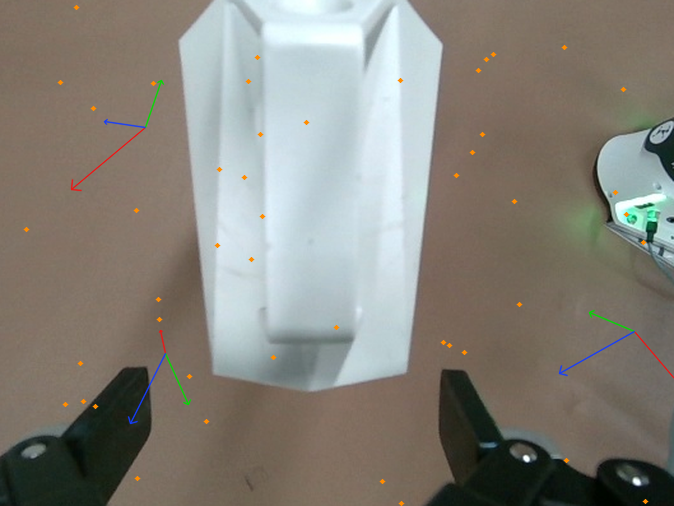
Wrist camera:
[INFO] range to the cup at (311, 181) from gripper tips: 2.9 in
